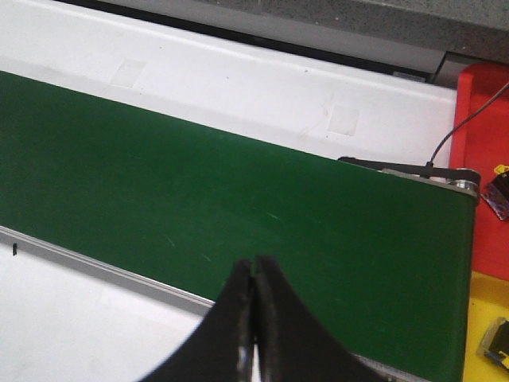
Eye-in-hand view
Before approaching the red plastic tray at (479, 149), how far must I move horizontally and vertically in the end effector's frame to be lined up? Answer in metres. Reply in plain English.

Go 0.239 m right and 0.045 m down.

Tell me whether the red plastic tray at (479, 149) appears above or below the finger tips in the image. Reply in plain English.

The red plastic tray at (479, 149) appears above the finger tips in the image.

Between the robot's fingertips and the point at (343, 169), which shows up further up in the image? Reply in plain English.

In the image, the point at (343, 169) appears further up.

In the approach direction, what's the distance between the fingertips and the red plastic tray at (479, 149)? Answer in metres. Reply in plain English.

0.312 m.

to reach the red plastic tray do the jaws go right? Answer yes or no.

Yes

